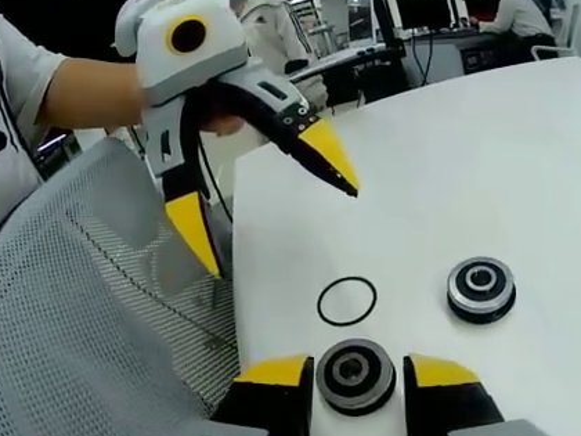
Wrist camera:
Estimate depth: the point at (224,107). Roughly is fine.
0.20 m.

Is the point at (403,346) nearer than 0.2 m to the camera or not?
Yes.

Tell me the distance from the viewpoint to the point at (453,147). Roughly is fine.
0.31 m.

